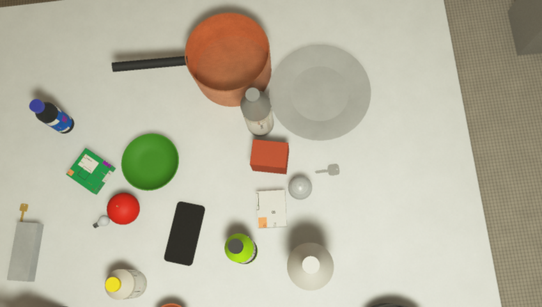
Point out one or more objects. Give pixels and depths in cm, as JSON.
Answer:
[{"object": "block", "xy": [25, 252], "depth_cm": 122.1}, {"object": "bottle", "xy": [257, 112], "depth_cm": 113.1}, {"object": "box", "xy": [91, 171], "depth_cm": 126.5}, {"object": "bulb", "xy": [101, 221], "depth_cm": 123.5}]

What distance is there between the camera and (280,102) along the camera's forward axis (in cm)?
129.2

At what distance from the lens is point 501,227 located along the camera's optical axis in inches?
75.43

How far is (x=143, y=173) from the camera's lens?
1279 mm

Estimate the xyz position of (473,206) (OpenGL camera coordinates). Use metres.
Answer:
(0.470, -0.122, -1.216)

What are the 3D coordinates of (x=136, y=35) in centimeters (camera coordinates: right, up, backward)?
(-35.2, 30.8, -137.2)

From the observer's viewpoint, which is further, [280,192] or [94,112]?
[94,112]

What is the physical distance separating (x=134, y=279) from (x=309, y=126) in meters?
0.533

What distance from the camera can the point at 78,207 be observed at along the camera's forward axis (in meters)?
1.272

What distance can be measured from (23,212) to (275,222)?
2.024 ft

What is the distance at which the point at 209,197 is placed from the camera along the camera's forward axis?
125.8cm

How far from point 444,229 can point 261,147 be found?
0.461 m

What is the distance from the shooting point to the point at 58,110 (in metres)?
1.242

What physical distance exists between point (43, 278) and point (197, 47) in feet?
2.180

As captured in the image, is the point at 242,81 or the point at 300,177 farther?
the point at 242,81

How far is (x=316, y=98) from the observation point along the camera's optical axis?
129.7cm

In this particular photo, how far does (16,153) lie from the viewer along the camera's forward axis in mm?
1315
